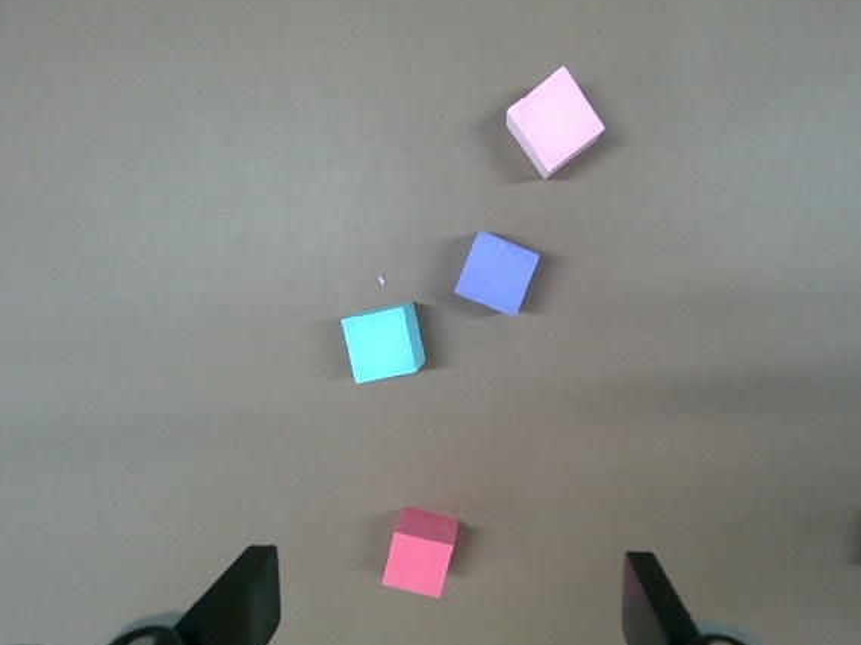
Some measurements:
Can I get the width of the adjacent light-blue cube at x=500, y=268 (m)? 0.059 m
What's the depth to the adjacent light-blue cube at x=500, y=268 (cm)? 52.3 cm
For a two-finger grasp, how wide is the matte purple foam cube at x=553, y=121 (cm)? 6.6 cm
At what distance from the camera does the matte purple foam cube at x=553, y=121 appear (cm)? 49.7 cm
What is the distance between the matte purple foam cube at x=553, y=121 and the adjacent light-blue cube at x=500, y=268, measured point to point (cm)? 13.2 cm
